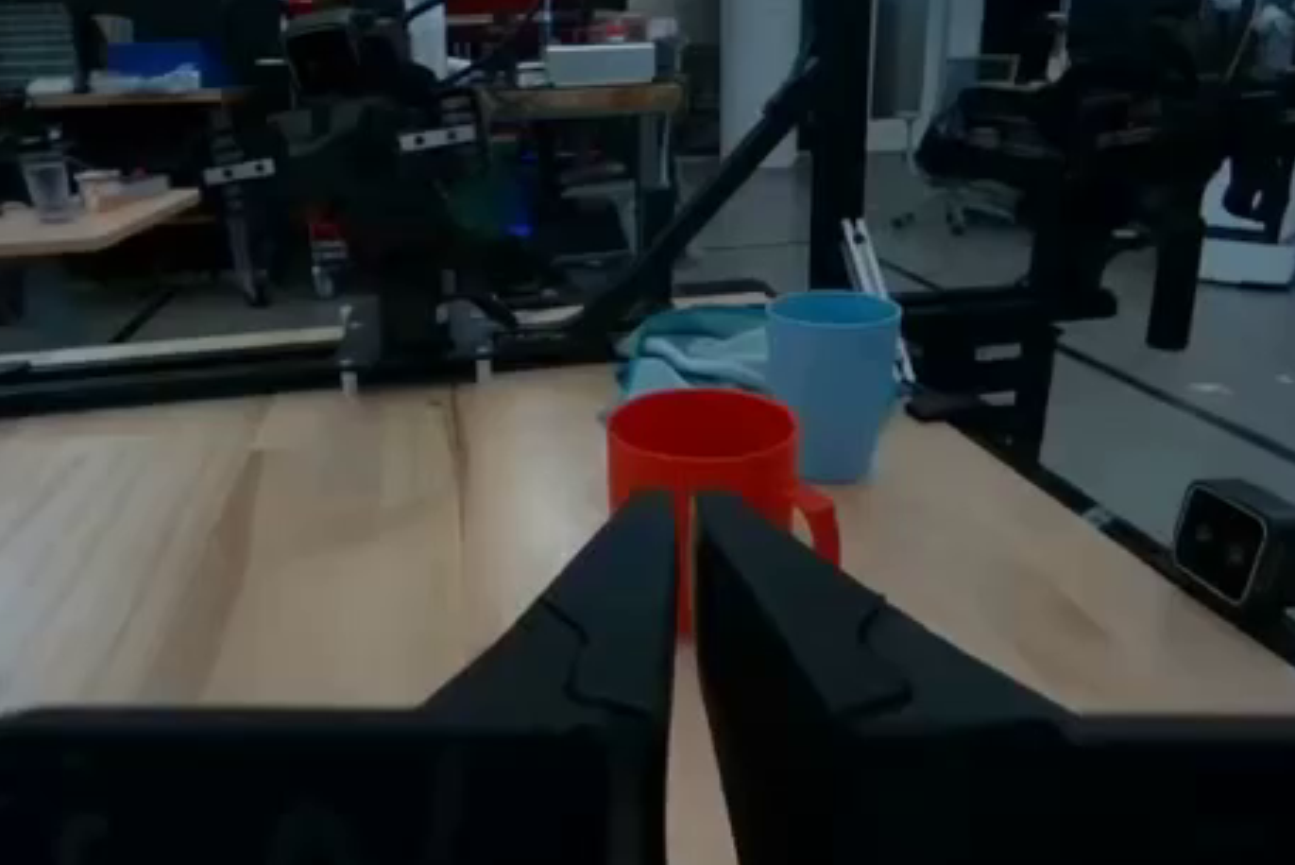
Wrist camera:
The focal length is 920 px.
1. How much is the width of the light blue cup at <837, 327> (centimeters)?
7.2 cm
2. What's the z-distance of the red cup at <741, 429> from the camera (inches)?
17.7 in
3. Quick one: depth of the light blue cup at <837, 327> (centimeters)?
50.8 cm
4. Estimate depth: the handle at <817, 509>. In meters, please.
0.361 m
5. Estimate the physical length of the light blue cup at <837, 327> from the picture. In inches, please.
4.7 in
